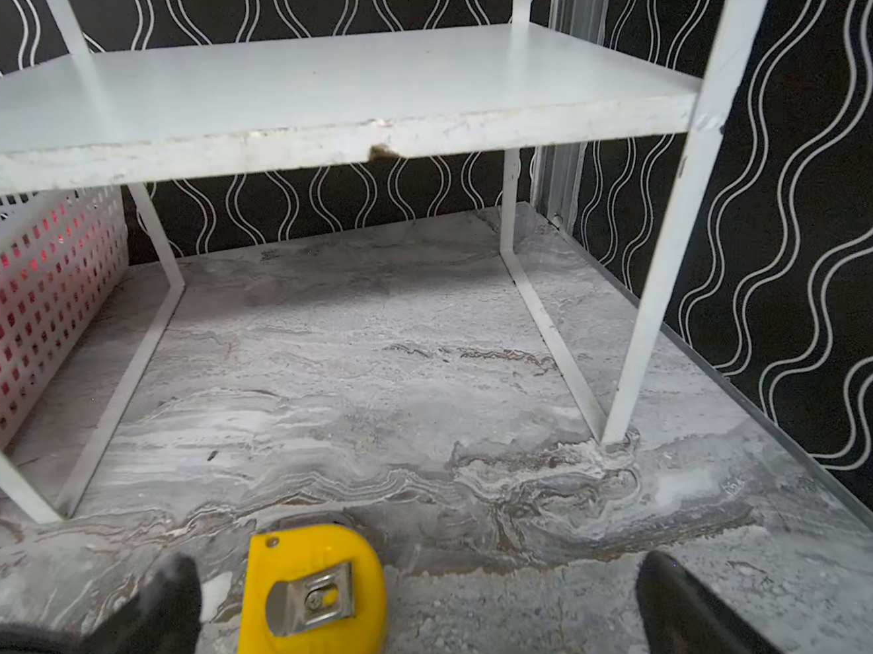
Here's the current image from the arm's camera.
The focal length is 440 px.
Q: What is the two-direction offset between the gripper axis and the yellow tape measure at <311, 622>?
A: Shift 4 centimetres left and 7 centimetres down.
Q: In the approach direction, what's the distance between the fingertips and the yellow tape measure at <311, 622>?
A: Still 4 centimetres.
